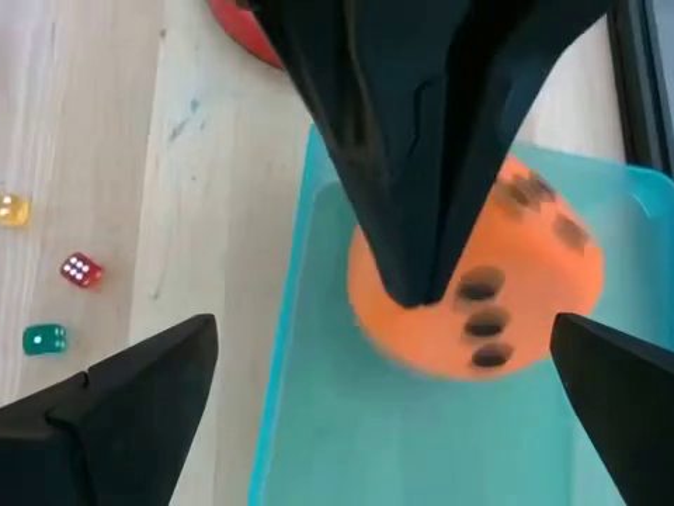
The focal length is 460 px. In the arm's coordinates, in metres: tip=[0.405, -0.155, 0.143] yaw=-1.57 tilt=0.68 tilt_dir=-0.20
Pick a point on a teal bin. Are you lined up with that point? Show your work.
Teal bin: at (295, 408)
Going straight down, the gripper lands at: (319, 368)
Error right in the image ~ -0.012 m
Error up in the image ~ -0.020 m
Image right, in the arm's axes = (cos(yaw), sin(yaw)) = (cos(-1.57), sin(-1.57)) = (0.001, -1.000)
Image up, in the arm's axes = (-sin(yaw), cos(yaw)) = (1.000, 0.001)
Move = error right * image right + error up * image up = -0.012 * (0.001, -1.000) + (-0.020) * (1.000, 0.001) = (-0.020, 0.012) m
Goal = tip + move = (0.405, -0.155) + (-0.020, 0.012) = (0.385, -0.143) m
Distance to move = sqrt((-0.020)**2 + 0.012**2) = 0.023 m
Lined up (within 0.02 m)? 0.023 >= 0.02, so no
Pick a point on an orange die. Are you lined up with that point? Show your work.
Orange die: at (485, 304)
Going straight down, the gripper lands at: (319, 368)
Error right in the image ~ 0.050 m
Error up in the image ~ 0.018 m
Image right, in the arm's axes = (cos(yaw), sin(yaw)) = (cos(-1.57), sin(-1.57)) = (0.001, -1.000)
Image up, in the arm's axes = (-sin(yaw), cos(yaw)) = (1.000, 0.001)
Move = error right * image right + error up * image up = 0.050 * (0.001, -1.000) + 0.018 * (1.000, 0.001) = (0.018, -0.050) m
Goal = tip + move = (0.405, -0.155) + (0.018, -0.050) = (0.423, -0.205) m
Distance to move = sqrt(0.018**2 + (-0.050)**2) = 0.053 m
Lined up (within 0.02 m)? 0.053 >= 0.02, so no
